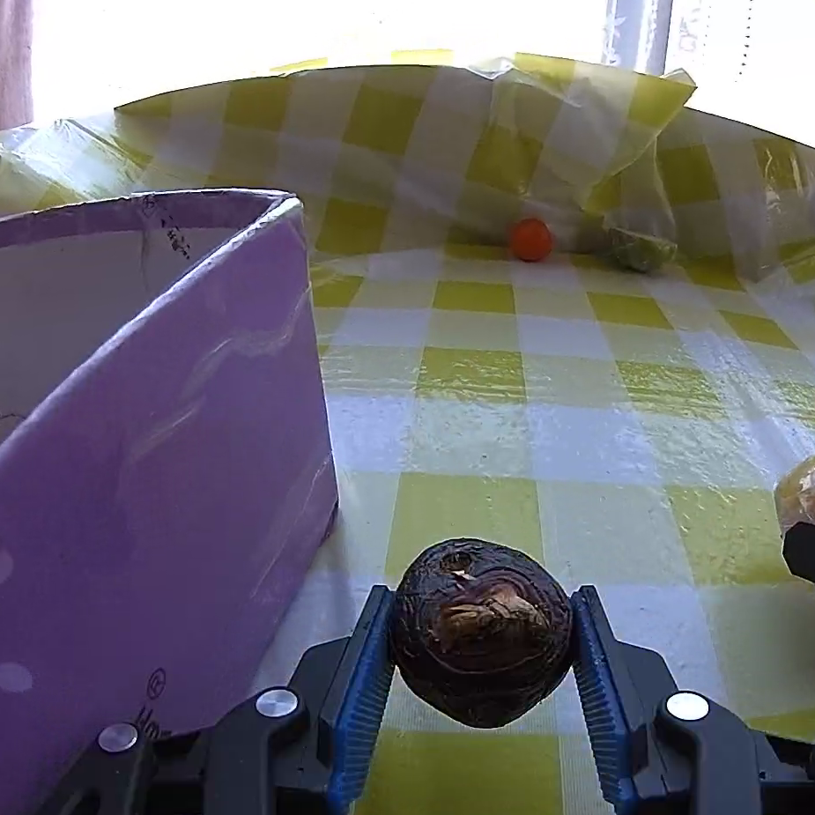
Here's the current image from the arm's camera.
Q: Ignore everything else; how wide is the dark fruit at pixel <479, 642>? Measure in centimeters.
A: 4.0 cm or so.
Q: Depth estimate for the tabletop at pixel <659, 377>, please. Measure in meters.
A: The depth is 0.311 m.
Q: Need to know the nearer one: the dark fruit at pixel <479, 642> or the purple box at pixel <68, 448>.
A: The purple box is closer.
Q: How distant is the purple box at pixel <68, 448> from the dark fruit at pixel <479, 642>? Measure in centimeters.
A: That's roughly 7.9 cm.
